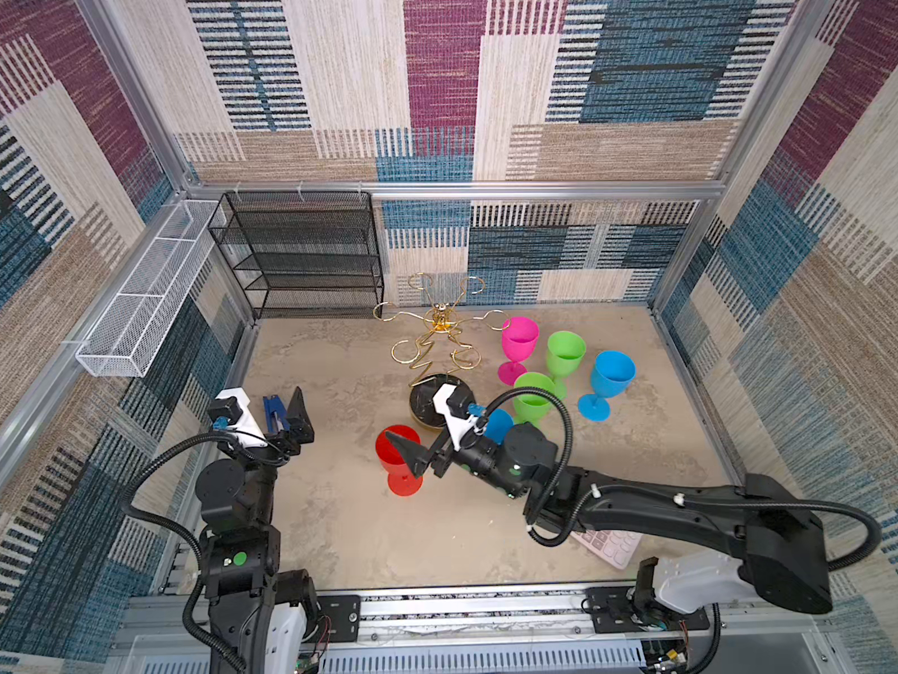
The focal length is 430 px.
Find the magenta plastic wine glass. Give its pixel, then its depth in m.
(519, 340), 0.949 m
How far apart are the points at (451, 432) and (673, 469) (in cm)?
62.3
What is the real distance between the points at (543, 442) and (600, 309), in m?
0.820
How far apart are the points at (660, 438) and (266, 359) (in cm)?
98.8
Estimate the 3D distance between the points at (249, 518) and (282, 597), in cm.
19.4
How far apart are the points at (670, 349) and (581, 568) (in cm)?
68.0
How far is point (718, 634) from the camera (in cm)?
72.3
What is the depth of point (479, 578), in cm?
79.1
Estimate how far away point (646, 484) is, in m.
0.515
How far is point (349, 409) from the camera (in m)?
1.027
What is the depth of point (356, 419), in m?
1.009
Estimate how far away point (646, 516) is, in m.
0.494
